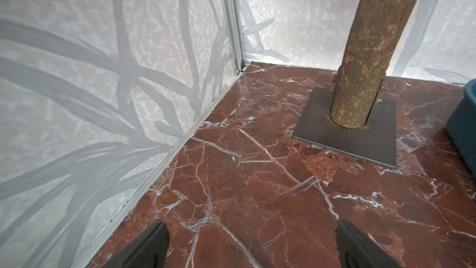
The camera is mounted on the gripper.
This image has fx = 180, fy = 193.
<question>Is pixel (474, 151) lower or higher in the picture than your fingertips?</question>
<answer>higher</answer>
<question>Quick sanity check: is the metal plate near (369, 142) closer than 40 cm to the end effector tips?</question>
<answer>yes</answer>
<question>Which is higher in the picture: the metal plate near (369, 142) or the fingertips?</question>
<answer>the metal plate near (369, 142)</answer>
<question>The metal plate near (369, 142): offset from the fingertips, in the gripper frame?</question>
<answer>17.9 cm to the right, then 4.7 cm down, then 16.6 cm forward</answer>
